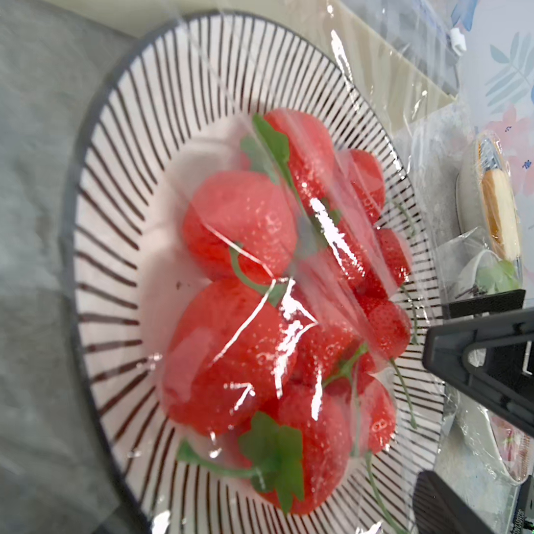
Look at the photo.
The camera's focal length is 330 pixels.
[INFO] Cam view up-or-down from the gripper axis for the plastic wrap @ column 254, row 288: up
[INFO] forward reach from the jaw tips to the strawberry plate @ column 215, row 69: 0.066 metres
[INFO] remaining fingertip advance to the plastic wrap @ column 254, row 288: 0.025 metres
